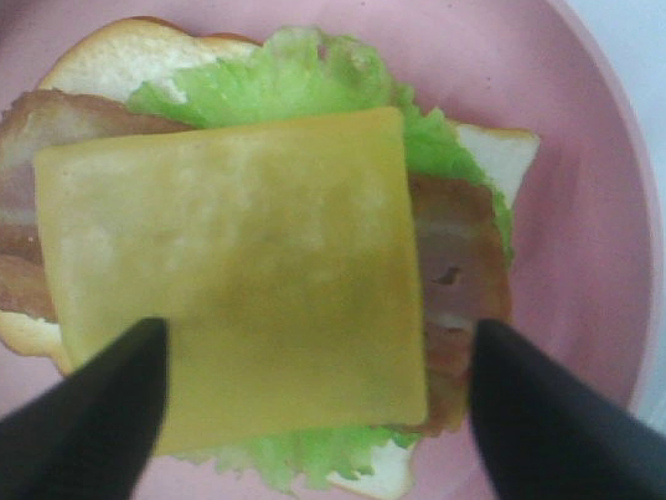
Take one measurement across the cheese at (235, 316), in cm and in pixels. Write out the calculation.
True size: about 6.7 cm
Endpoints: (215, 129), (249, 436)
Apparent size = sqrt((249 - 215)^2 + (436 - 129)^2) = 309 px
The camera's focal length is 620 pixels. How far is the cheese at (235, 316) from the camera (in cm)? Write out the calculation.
Distance from the camera = focal length * true size / apparent size = 620 * 6.7 / 309 = 13.4 cm
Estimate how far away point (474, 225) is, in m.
0.16
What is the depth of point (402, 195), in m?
0.13
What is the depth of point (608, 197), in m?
0.17
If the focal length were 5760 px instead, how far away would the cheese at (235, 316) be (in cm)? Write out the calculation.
Distance from the camera = focal length * true size / apparent size = 5760 * 6.7 / 309 = 124.9 cm
